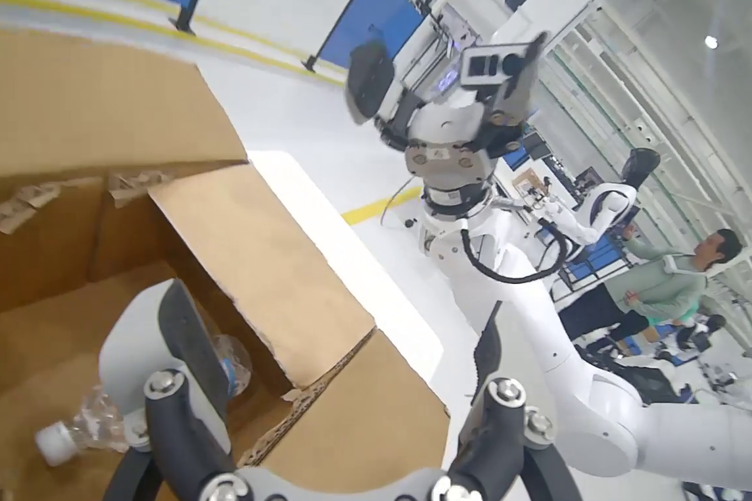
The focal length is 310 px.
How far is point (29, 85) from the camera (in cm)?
20.7
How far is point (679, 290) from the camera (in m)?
2.23
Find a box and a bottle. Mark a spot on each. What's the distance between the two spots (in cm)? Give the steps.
Box: at (81, 174), depth ≈ 22.4 cm
Bottle: at (233, 355), depth ≈ 34.0 cm
Gap in the image plane ≈ 17.5 cm
Depth gap = 34.0 - 22.4 = 11.6 cm
Distance = sqrt(gap in the image plane^2 + depth gap^2) = sqrt(17.5^2 + 11.6^2) = 21.0 cm
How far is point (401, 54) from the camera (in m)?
4.06
